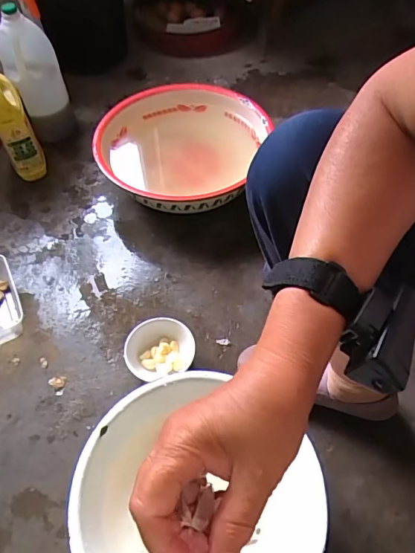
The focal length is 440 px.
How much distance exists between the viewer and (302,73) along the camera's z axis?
115.3 cm

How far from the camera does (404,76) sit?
27.6 centimetres

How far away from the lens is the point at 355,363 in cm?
26.6

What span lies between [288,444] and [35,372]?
58.0cm

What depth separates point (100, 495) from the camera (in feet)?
1.792

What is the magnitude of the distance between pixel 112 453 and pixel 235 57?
108.0 centimetres

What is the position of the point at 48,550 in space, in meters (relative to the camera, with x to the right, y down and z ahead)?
(-0.206, 0.355, 0.569)

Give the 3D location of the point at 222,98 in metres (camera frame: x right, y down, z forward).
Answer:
(0.032, -0.396, 0.975)

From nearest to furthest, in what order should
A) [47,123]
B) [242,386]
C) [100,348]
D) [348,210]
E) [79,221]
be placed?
1. [242,386]
2. [348,210]
3. [100,348]
4. [79,221]
5. [47,123]

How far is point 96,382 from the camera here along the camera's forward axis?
70.7 centimetres

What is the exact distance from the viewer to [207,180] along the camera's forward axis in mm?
899

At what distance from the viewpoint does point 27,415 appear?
673mm

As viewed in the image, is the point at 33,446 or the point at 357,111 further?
the point at 33,446

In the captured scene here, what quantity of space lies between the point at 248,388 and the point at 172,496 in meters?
0.066

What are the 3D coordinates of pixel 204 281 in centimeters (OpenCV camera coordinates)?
(-0.6, 0.9, 80.5)

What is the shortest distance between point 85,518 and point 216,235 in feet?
1.727

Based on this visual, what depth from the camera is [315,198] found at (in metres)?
0.296

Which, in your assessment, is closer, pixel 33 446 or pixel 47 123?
pixel 33 446

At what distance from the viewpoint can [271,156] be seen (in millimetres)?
377

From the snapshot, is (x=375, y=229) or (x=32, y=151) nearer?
(x=375, y=229)

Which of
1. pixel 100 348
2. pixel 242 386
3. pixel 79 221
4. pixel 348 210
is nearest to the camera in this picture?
pixel 242 386

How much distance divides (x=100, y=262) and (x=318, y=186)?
60.2 cm

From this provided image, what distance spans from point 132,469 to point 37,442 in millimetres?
164
